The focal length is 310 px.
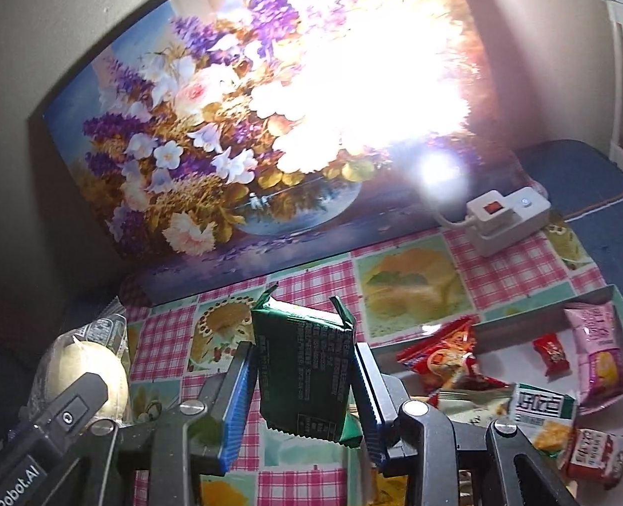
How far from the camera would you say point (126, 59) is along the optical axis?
280 mm

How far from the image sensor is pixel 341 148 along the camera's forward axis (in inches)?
13.28

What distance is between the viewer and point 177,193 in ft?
1.244

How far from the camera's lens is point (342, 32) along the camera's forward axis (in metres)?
0.266

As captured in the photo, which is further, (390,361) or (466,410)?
(390,361)

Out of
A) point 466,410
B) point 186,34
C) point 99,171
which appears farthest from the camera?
point 99,171

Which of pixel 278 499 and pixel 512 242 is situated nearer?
pixel 278 499

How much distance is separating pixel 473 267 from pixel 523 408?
0.575ft

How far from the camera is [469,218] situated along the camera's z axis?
309mm

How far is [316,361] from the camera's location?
11.0 centimetres

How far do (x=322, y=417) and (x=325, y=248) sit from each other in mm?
299

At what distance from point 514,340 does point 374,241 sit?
0.704 ft

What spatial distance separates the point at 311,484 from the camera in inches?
8.95

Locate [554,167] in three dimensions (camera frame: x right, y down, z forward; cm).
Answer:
(38.3, -13.9, 35.7)

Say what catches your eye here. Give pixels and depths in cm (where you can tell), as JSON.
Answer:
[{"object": "white power strip", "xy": [507, 217], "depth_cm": 29.2}, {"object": "small red packet", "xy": [554, 351], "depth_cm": 20.4}, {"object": "flower painting", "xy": [205, 137], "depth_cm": 33.8}, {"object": "red-and-white packet", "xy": [597, 454]}, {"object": "pink packet", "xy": [599, 356]}, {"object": "green-and-white packet", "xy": [542, 409], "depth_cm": 17.1}]

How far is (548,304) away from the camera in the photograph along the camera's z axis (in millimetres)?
224

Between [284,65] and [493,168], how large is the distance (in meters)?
0.275

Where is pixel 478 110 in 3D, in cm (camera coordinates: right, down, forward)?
(19.5, -16.8, 29.3)
